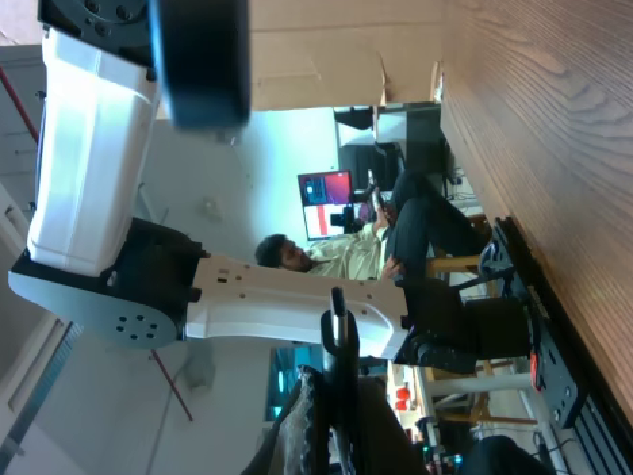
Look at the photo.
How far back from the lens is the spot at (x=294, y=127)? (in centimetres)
354.3 centimetres from the camera.
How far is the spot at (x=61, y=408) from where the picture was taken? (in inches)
About 121.4 inches.
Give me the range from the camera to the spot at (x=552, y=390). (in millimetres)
Roughly 400 millimetres from the viewpoint.
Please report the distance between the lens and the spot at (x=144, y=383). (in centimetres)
Roughly 396.9 centimetres.
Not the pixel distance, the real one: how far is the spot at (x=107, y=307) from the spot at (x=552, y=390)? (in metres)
About 0.396 metres.
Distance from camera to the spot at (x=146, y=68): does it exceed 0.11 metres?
yes
